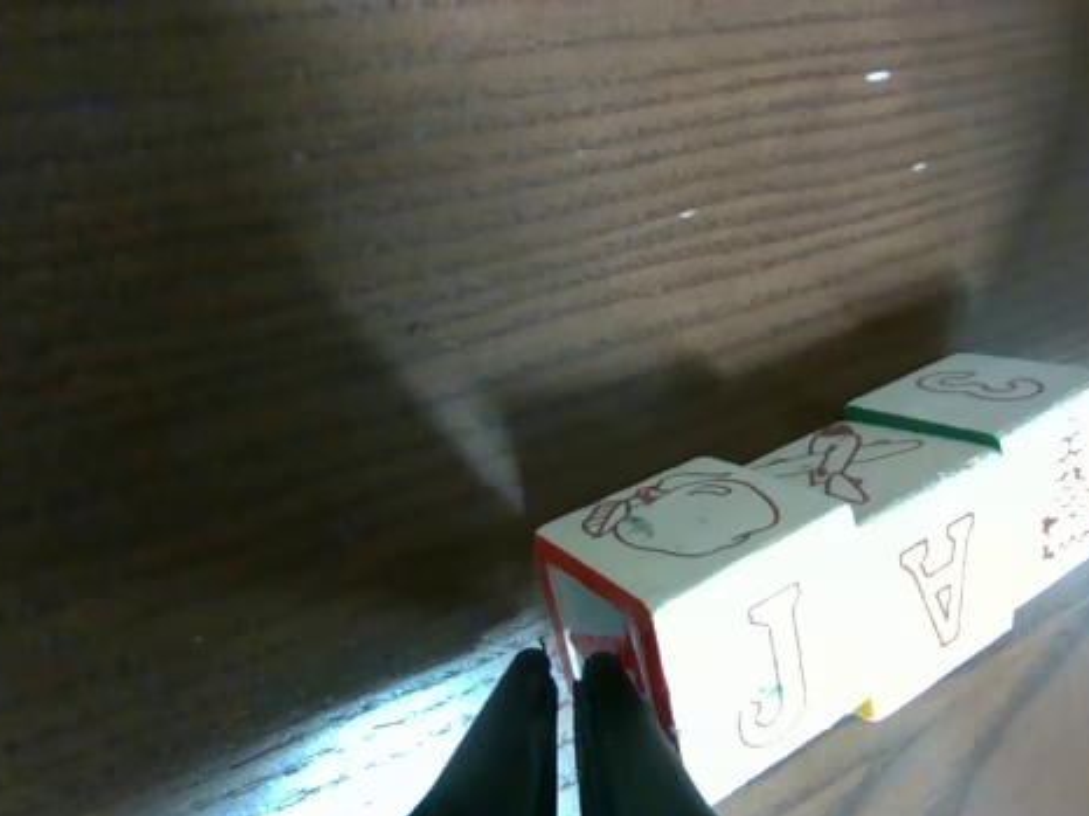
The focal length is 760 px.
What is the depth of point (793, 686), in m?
0.09
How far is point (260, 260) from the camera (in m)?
0.08
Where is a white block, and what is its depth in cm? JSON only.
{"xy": [924, 482], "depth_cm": 9.9}
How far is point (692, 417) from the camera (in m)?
0.12
